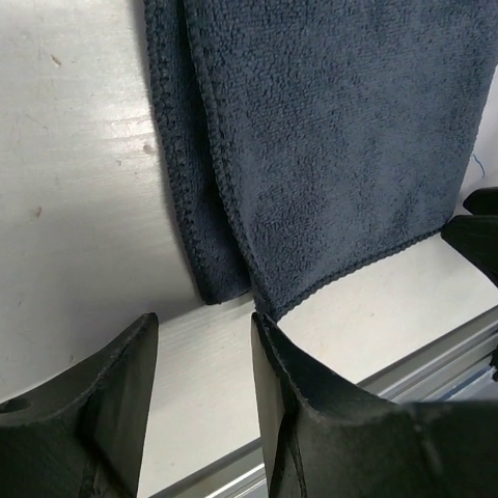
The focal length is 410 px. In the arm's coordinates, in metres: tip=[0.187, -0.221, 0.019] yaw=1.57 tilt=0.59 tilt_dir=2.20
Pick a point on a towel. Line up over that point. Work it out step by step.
Towel: at (319, 119)
Spot straight below the gripper: (192, 303)
Offset right in the image: about 0.045 m
Offset up in the image: about 0.066 m
Image right, in the arm's axes = (cos(yaw), sin(yaw)) = (cos(1.57), sin(1.57)) = (0.001, 1.000)
Image up, in the arm's axes = (-sin(yaw), cos(yaw)) = (-1.000, 0.001)
Move = offset right * image right + offset up * image up = 0.045 * (0.001, 1.000) + 0.066 * (-1.000, 0.001) = (-0.066, 0.045) m
Goal = tip + move = (0.187, -0.221) + (-0.066, 0.045) = (0.121, -0.176) m
Distance to move = sqrt((-0.066)^2 + 0.045^2) = 0.080 m
Lined up to begin with (within 0.02 m)? 0.080 >= 0.02, so no
